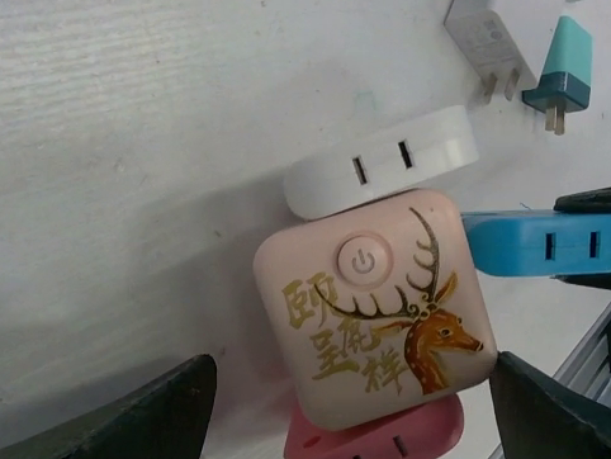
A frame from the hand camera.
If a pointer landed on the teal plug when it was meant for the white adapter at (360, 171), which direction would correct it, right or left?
left
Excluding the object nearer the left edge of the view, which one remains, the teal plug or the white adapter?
the teal plug
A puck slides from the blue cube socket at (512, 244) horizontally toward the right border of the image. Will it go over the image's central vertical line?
no
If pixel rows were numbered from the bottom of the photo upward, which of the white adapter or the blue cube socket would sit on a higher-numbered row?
the white adapter
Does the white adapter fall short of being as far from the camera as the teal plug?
yes
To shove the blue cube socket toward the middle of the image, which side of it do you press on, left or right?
right
